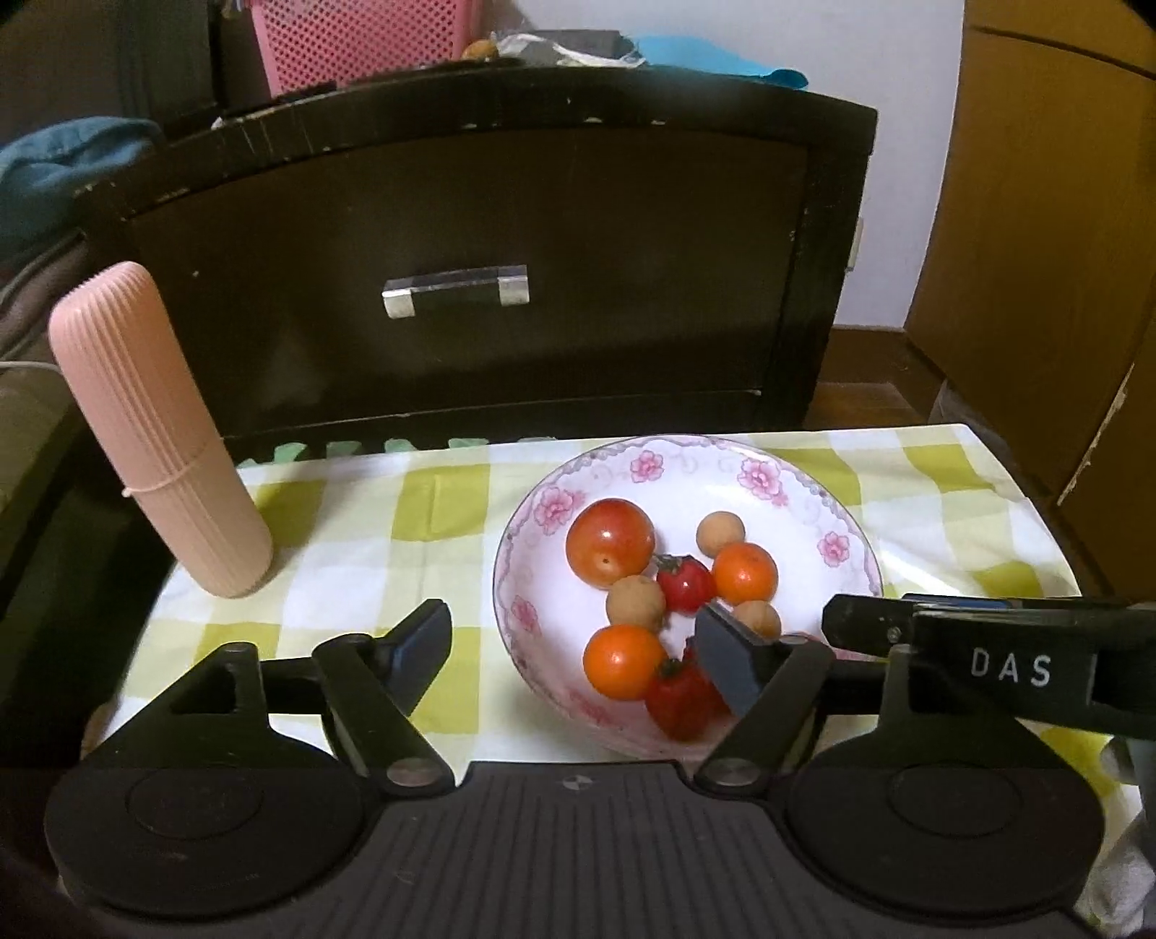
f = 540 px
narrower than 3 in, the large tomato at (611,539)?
Yes.
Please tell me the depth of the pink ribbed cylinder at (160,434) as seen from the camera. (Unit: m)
Around 0.189 m.
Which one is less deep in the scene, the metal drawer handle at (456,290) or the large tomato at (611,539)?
The large tomato.
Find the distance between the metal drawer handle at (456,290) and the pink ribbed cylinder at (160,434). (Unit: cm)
Around 19.2 cm.
